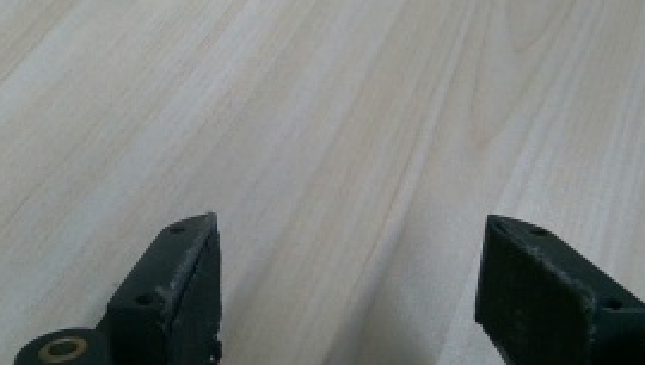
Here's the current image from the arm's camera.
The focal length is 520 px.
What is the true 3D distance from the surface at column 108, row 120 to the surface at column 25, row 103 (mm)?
21mm
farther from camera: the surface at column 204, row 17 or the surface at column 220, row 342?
The surface at column 204, row 17
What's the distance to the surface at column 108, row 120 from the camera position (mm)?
134mm
